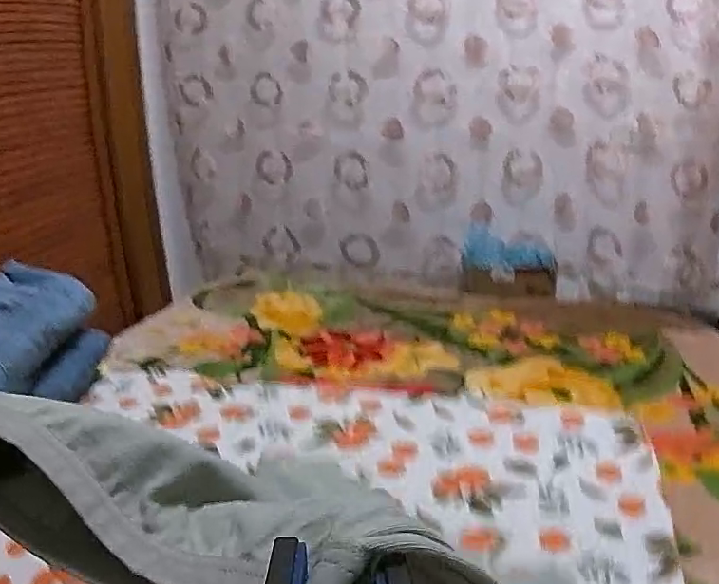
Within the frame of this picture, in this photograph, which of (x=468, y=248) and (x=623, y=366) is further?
(x=468, y=248)

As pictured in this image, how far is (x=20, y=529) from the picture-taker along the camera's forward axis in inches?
6.02

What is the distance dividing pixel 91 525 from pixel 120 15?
98.21 inches

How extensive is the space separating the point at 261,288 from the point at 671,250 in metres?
1.455

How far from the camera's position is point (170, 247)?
2.600m

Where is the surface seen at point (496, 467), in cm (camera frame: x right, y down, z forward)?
(10.8, 13.4, 44.3)

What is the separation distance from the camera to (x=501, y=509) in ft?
1.298

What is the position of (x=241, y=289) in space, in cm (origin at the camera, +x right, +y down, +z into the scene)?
(-32.2, -1.2, 162.6)

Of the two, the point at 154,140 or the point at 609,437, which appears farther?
the point at 154,140

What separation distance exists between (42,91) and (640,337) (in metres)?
1.531

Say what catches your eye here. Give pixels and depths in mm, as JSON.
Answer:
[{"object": "grey pants", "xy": [171, 510], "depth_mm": 161}]

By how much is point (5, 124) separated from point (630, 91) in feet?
6.255

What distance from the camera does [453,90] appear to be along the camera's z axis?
81.87 inches

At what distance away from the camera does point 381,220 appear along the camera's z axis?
229.3 centimetres

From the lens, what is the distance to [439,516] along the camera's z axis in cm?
39.3

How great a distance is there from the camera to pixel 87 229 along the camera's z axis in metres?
1.381

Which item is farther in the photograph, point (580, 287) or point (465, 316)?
point (580, 287)

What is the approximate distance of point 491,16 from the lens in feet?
6.433
